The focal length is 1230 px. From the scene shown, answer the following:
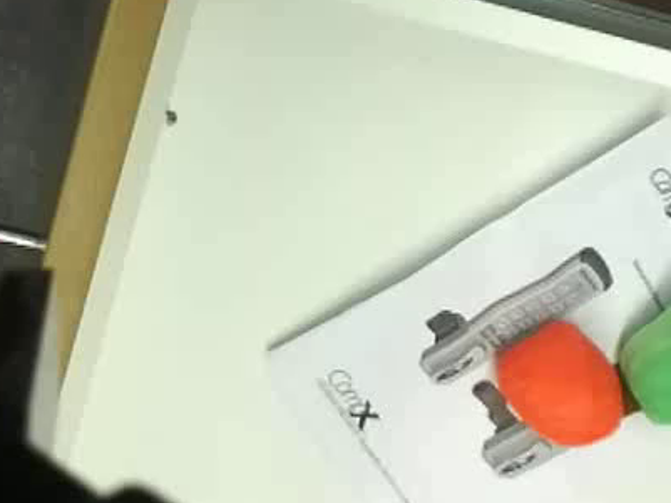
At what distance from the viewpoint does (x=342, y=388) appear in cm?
58.5

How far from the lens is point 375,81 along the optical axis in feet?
1.750

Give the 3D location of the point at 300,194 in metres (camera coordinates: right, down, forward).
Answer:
(-0.016, -0.025, 0.546)

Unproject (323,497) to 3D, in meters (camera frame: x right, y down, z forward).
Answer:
(-0.007, 0.118, 0.608)

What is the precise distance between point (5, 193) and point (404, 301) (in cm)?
80.1

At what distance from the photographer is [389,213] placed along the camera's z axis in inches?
21.93

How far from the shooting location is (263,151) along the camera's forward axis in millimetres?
535

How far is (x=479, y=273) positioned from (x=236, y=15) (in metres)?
0.164

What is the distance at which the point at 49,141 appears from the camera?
4.133ft

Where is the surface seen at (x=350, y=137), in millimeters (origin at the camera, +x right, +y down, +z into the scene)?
(6, -50, 541)

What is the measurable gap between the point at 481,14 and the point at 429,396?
215mm

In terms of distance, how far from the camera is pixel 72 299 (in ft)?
1.401

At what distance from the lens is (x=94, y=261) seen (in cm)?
42.1

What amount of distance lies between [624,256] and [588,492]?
123 mm

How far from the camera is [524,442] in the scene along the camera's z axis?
0.613m

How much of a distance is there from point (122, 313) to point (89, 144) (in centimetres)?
16.0

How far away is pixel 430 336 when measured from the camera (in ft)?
1.911

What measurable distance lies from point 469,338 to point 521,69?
127 millimetres
